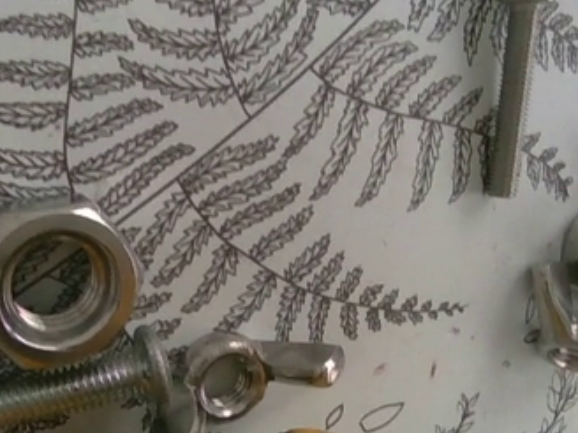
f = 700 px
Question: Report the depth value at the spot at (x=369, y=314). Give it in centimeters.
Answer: 11.1

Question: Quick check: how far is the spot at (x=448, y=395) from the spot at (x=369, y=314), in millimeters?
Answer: 24

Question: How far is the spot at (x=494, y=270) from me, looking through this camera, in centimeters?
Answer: 12.3

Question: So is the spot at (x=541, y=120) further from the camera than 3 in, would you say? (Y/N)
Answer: Y

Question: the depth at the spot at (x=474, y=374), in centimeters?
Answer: 12.5

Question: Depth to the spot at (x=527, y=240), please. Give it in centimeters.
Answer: 12.5

